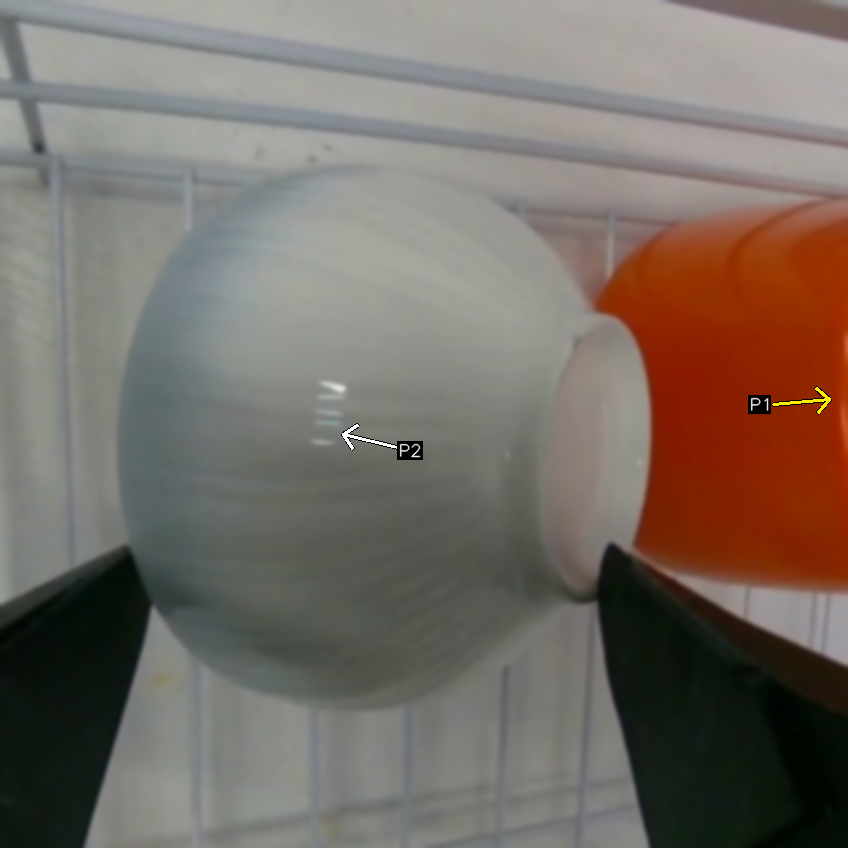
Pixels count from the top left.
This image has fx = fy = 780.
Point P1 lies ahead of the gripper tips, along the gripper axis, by 35 millimetres.
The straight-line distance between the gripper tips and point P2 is 35 millimetres.
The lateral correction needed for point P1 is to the right.
